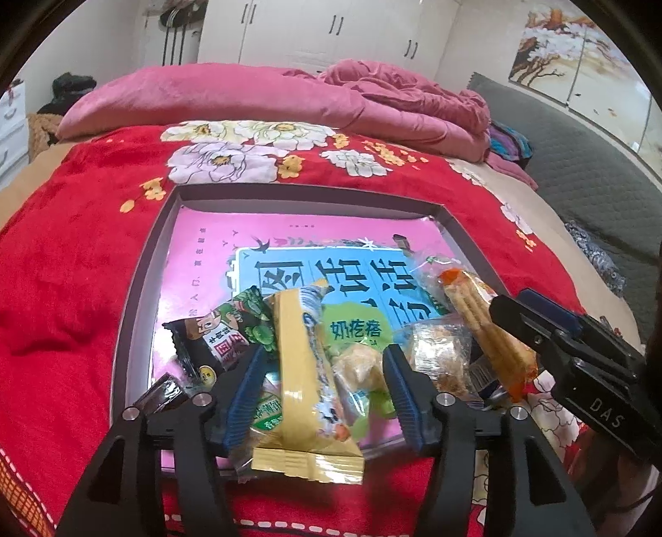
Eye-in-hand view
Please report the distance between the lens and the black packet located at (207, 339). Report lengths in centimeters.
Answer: Close to 11.4 centimeters.
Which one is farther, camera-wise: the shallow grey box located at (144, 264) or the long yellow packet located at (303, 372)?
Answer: The farther one is the shallow grey box.
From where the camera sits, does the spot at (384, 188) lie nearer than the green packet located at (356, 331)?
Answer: no
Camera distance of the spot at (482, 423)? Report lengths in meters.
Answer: The camera is 0.062 meters from the spot at (482, 423).
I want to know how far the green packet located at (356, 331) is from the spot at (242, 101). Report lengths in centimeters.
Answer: Best guess: 50.3 centimeters.
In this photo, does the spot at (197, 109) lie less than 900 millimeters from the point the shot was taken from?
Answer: yes
